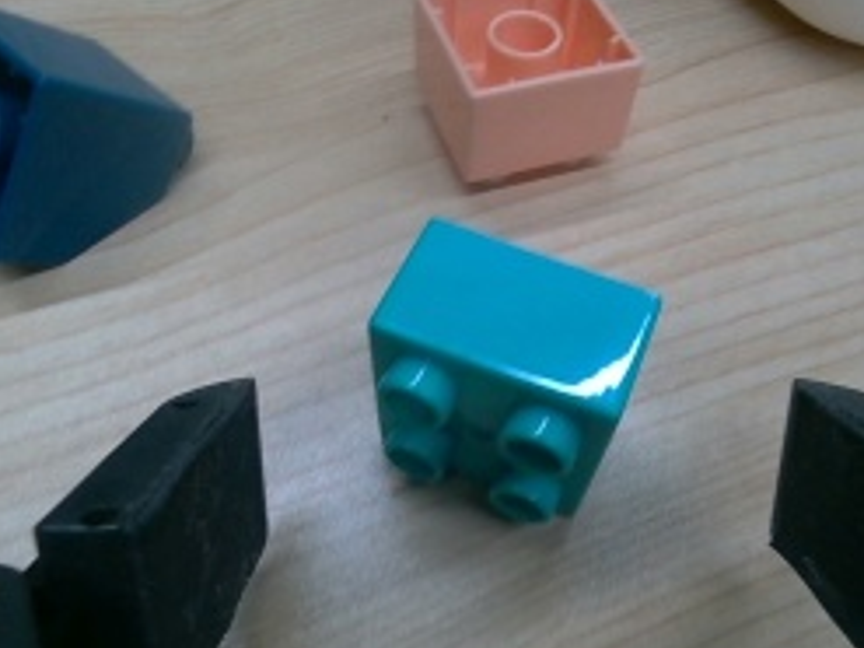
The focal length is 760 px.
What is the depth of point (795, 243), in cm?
14.1
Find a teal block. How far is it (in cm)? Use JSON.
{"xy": [512, 334], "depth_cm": 9.1}
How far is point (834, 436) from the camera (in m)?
0.078
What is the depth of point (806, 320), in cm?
13.2
